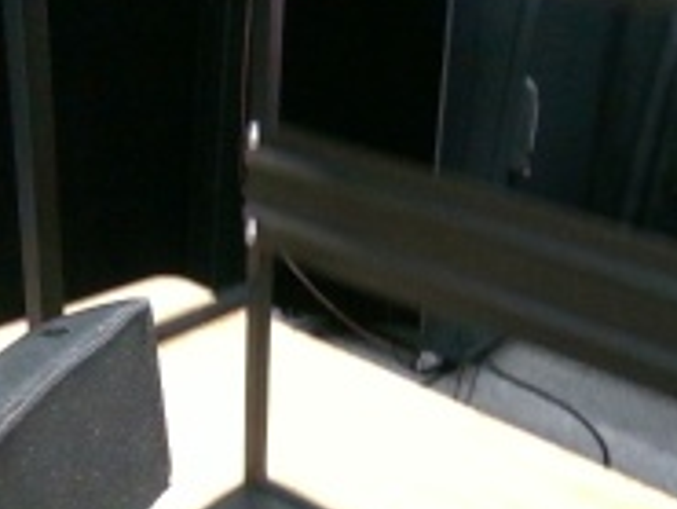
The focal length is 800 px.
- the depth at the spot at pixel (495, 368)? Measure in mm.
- 2011 mm
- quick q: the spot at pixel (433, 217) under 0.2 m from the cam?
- nope
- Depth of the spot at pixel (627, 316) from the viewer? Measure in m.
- 0.250 m
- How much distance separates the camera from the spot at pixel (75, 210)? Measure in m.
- 1.443 m
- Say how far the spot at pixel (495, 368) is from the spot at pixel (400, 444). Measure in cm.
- 165.5 cm
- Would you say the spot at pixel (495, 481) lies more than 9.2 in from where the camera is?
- yep
